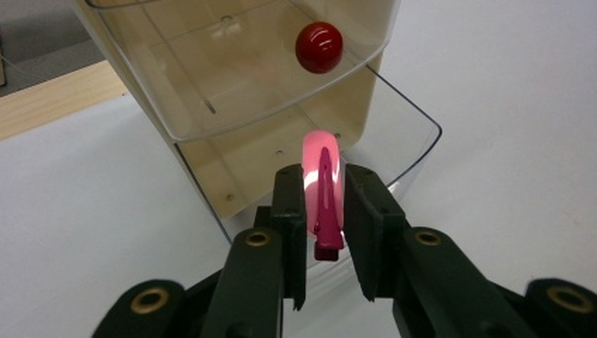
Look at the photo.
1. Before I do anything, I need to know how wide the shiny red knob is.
1.6cm
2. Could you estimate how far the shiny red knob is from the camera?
10.5cm
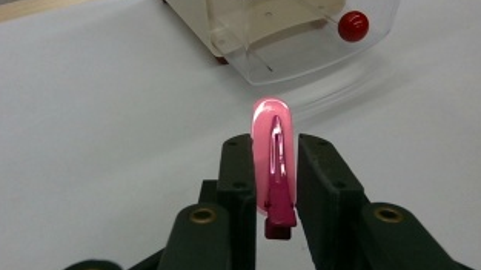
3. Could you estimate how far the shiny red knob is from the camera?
18.9cm
